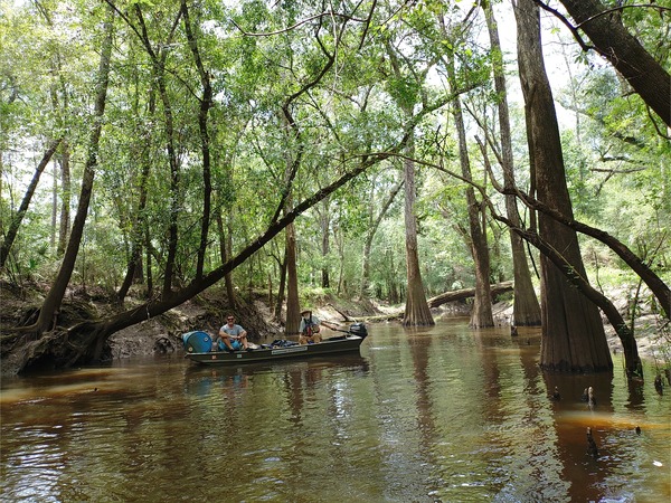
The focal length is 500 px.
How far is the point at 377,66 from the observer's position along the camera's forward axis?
44.0ft

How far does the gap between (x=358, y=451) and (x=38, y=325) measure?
39.0ft

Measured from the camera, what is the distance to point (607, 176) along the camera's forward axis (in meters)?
21.8

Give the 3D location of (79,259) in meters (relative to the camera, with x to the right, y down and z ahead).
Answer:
(-9.18, 0.30, 17.88)

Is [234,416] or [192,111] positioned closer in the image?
[234,416]

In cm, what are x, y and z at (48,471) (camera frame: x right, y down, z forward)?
(-312, 239, 542)

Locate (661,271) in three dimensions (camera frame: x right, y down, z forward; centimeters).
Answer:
(591, 36, 903)

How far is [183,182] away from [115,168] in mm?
1858

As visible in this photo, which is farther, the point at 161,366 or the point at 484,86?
the point at 161,366

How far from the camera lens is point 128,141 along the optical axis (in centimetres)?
1284

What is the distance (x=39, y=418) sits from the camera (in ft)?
26.7

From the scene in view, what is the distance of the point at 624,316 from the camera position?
41.1ft

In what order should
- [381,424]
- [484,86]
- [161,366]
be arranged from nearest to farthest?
1. [381,424]
2. [484,86]
3. [161,366]

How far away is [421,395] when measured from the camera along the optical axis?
8281 mm

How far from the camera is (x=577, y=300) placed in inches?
334

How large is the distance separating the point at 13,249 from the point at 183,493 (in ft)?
49.6

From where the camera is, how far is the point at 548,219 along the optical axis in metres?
8.83

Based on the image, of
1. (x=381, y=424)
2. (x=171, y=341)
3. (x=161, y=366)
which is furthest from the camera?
(x=171, y=341)

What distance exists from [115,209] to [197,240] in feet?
12.2

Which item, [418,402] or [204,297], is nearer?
[418,402]

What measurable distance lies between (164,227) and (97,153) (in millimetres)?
2503

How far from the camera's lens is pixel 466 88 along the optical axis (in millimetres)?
11594

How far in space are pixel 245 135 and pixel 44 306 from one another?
294 inches
